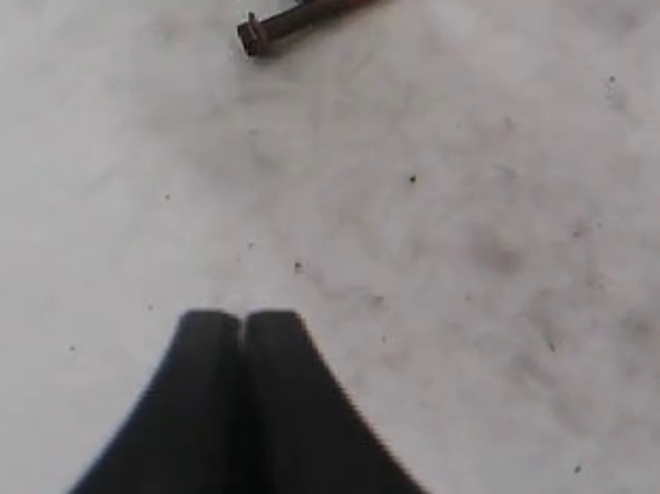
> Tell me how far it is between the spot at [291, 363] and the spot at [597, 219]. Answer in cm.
29.7 centimetres.
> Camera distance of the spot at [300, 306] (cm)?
39.6 centimetres.
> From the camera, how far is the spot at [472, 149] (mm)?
399 millimetres.
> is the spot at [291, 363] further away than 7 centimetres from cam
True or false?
True.
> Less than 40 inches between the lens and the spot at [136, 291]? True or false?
True.
